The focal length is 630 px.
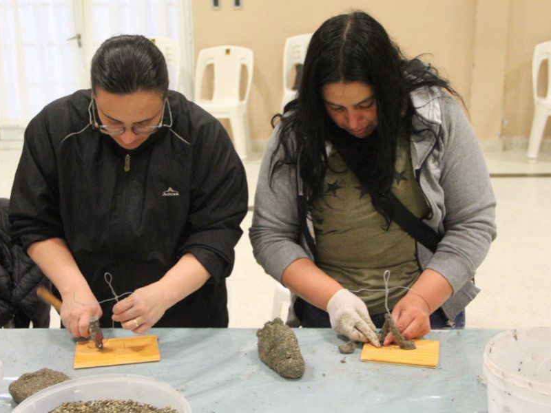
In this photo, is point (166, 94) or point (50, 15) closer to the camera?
point (166, 94)

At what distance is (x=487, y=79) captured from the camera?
216 inches

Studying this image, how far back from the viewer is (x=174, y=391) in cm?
106

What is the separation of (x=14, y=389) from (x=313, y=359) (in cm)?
57

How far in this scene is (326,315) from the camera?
163 centimetres

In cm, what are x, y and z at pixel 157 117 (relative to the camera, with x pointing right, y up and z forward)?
(-25, 19, 135)

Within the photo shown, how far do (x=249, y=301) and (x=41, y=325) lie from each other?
118 cm

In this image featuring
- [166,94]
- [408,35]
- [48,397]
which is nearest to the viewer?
[48,397]

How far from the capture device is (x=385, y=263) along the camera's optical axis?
1551 millimetres

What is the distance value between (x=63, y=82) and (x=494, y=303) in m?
4.59

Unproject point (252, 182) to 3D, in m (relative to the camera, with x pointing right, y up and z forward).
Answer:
(-0.18, 0.18, 4.83)

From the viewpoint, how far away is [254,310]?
2882 millimetres

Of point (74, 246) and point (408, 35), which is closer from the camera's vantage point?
point (74, 246)

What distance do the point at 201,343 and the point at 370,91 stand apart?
0.66m

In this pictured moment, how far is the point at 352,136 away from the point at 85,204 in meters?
0.65

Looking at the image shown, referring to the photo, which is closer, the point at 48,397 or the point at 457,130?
the point at 48,397

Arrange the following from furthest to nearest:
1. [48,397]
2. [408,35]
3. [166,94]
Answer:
[408,35], [166,94], [48,397]

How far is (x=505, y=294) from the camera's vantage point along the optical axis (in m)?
2.98

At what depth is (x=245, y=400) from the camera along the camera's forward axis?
1154 mm

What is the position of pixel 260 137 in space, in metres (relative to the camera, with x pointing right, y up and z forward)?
(-0.14, 0.66, 5.93)

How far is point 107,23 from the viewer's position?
575 cm

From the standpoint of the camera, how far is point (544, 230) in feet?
12.1

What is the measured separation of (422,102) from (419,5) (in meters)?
4.36
